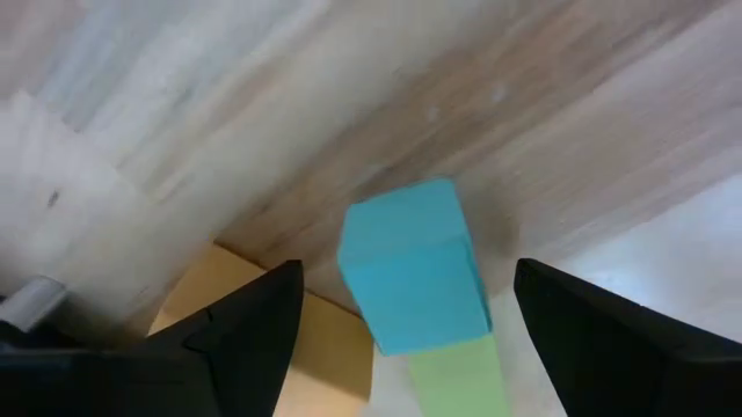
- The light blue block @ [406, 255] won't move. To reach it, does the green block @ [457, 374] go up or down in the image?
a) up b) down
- a)
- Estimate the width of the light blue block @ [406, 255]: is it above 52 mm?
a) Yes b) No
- b)
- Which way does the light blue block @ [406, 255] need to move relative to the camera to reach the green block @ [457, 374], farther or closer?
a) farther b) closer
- a)
